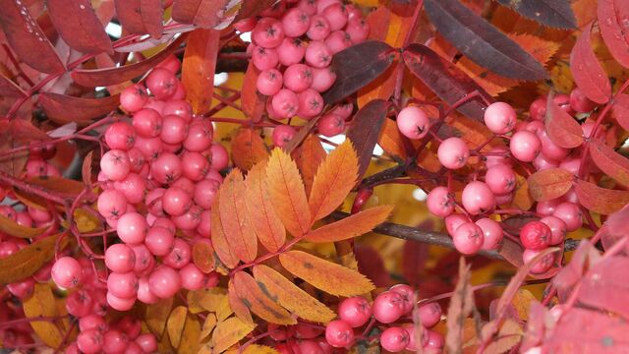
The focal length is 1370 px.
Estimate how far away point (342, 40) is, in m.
0.44
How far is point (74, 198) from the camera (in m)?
0.45
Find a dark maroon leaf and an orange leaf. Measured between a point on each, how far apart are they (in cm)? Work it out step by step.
Dark maroon leaf: pixel (123, 71), depth ≈ 42.2 cm
Orange leaf: pixel (325, 274), depth ≈ 39.6 cm
Gap across the image ≈ 8.7 cm
Depth gap = 42.2 − 39.6 = 2.6 cm
Straight-line distance = √(gap across the image² + depth gap²) = √(8.7² + 2.6²) = 9.1 cm
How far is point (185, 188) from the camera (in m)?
0.43
